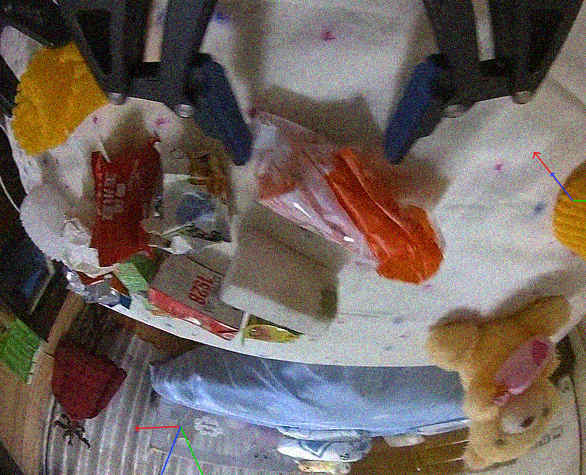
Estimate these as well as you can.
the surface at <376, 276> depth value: 19.6 centimetres
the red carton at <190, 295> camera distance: 19.9 centimetres
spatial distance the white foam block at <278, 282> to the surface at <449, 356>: 21.5 centimetres
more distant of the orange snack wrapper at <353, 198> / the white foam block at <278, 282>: the white foam block
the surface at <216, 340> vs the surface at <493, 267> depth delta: 17.8 centimetres
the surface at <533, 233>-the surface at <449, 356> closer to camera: the surface at <533, 233>
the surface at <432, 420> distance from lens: 111.7 centimetres
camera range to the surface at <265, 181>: 11.5 centimetres
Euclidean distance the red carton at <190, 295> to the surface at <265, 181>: 13.3 centimetres
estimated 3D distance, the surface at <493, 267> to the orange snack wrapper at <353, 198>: 16.6 centimetres
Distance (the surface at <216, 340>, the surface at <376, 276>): 26.6 centimetres
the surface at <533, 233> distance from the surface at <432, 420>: 164.8 centimetres
